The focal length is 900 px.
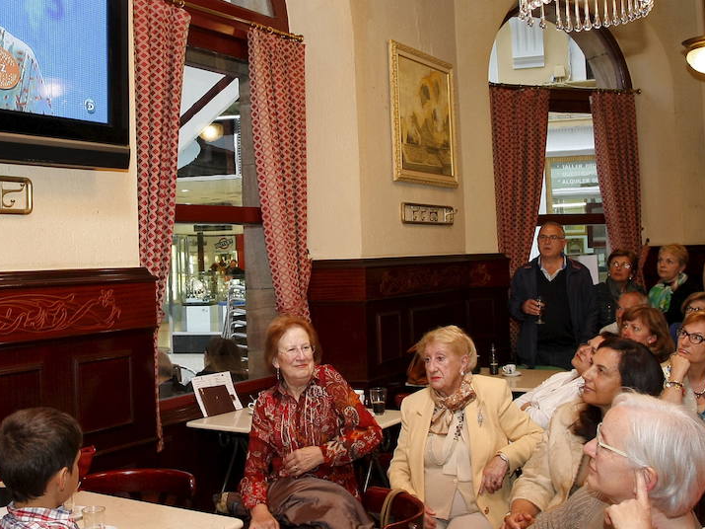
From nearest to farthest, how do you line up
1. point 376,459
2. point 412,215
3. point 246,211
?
point 376,459
point 246,211
point 412,215

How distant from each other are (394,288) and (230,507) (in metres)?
2.95

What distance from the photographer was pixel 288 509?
356 centimetres

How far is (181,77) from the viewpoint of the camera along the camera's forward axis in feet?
15.8

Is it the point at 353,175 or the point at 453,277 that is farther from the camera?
the point at 453,277

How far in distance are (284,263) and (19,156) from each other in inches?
91.6

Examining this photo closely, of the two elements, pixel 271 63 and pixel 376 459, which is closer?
pixel 376 459

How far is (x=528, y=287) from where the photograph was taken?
7.11m

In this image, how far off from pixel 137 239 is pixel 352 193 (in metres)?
2.03

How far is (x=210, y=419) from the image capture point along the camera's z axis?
477cm

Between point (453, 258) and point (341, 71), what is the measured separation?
2011mm

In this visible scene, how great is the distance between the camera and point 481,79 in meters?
7.83

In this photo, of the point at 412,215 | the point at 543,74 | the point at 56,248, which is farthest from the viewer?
the point at 543,74

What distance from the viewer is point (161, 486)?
11.6 feet

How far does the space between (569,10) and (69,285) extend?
2.77m

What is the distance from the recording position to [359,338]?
20.0 ft

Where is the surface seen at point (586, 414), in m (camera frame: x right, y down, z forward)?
(0.91, 0.58, 3.66)

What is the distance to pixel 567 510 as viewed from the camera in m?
2.57

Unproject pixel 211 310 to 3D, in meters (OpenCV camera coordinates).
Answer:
(-0.87, 0.28, 5.55)

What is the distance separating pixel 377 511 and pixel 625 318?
1.88 metres

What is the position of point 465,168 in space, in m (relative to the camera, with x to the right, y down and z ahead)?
(0.96, -0.82, 7.75)

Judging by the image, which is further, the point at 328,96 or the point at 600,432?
the point at 328,96

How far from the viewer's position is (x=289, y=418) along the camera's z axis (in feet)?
12.5
